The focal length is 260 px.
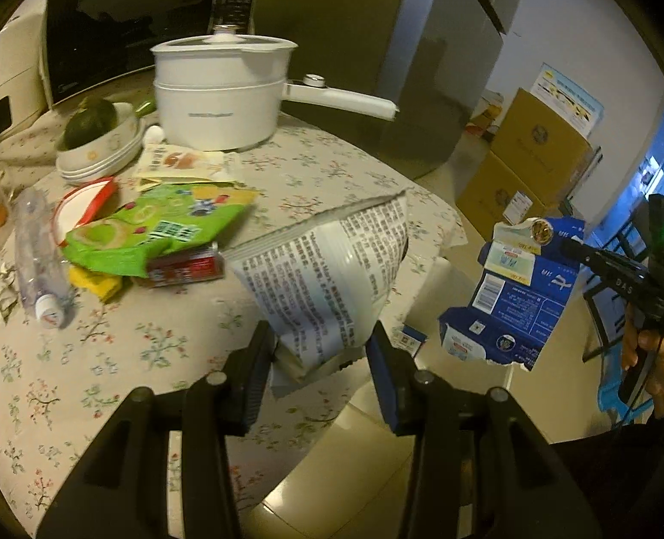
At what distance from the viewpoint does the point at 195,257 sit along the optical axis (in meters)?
0.194

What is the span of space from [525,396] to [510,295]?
2.073 feet

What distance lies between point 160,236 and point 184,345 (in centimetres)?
9.4

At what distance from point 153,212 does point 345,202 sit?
0.790ft

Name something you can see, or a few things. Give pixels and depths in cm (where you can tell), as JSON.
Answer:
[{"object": "clear plastic bottle", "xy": [38, 258]}, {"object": "white electric pot", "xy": [221, 96], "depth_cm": 27.1}, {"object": "torn-open white pouch", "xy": [320, 271], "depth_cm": 8.9}, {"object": "crumpled green snack bag", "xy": [150, 232], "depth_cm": 18.7}, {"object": "dark green fruit", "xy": [91, 121]}, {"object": "flowered tablecloth", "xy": [115, 336], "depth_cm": 17.3}]

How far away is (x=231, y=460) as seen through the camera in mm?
148

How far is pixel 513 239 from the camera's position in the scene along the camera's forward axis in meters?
0.257

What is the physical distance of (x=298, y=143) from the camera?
0.424 metres

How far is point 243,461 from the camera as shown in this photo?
150mm

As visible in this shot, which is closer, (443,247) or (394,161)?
(443,247)

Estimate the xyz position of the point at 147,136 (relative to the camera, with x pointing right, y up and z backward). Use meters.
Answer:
(-0.283, 0.206, -0.293)

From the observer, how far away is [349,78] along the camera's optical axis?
499mm

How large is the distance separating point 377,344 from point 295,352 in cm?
3.2

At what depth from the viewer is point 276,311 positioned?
0.300ft

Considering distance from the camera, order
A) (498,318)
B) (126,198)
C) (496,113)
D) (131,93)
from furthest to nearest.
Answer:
(496,113) > (131,93) > (126,198) > (498,318)

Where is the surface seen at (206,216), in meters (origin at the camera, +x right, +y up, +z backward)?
(-0.112, 0.047, -0.213)

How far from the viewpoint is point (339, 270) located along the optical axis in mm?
91

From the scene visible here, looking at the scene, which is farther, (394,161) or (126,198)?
(394,161)
